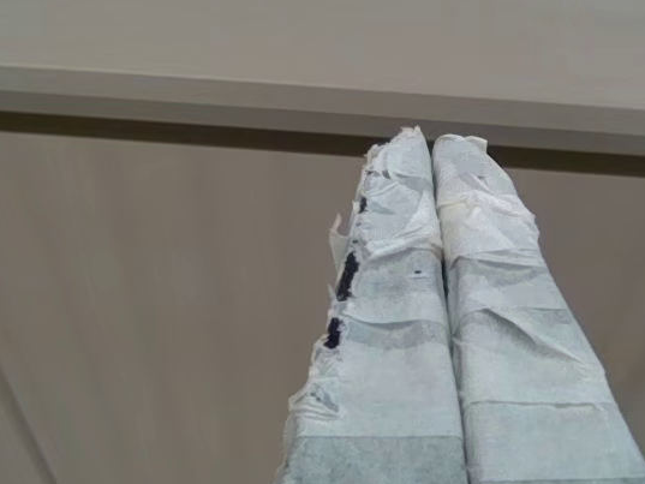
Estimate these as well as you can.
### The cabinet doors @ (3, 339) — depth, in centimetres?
Roughly 48.9 cm.

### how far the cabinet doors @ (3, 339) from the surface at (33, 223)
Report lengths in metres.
~0.111 m

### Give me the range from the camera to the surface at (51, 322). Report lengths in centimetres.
I'd estimate 47.2 cm.

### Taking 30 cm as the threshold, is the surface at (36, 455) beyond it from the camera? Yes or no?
Yes.

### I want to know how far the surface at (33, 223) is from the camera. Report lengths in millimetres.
It's about 413 mm away.

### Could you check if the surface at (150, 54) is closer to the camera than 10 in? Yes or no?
No.

